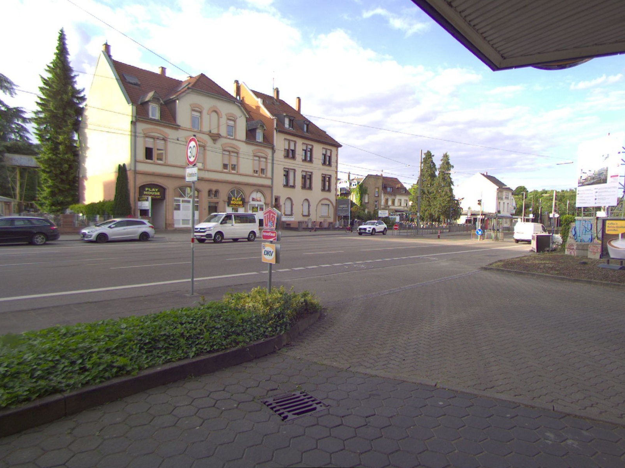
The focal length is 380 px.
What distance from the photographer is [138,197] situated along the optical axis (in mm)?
32465

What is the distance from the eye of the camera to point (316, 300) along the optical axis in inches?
322

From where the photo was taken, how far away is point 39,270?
11.1 meters

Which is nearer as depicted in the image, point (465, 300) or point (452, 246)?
point (465, 300)

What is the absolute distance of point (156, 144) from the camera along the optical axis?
34679 mm

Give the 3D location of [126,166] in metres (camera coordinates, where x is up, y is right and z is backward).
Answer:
(5.44, -15.63, -32.74)

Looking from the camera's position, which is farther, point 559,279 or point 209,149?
point 209,149

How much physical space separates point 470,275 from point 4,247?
19652 mm

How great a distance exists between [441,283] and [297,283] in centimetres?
386

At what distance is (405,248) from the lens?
22.2 meters

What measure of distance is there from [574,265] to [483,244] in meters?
15.8

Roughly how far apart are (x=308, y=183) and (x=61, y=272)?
4027 cm

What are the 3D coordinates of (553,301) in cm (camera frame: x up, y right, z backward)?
(-132, 494, -777)

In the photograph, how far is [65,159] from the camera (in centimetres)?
4012

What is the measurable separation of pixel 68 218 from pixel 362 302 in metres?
26.0

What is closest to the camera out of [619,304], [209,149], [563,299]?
[619,304]

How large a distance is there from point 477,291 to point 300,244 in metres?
14.7

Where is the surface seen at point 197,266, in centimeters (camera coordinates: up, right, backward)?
(-103, -383, -1293)

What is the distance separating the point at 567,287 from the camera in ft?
30.1

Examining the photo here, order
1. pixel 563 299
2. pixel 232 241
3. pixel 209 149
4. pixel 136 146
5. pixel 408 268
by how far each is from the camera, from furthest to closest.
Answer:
1. pixel 209 149
2. pixel 136 146
3. pixel 232 241
4. pixel 408 268
5. pixel 563 299

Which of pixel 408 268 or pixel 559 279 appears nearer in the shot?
pixel 559 279

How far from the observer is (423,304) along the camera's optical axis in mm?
7579

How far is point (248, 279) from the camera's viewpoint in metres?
10.3
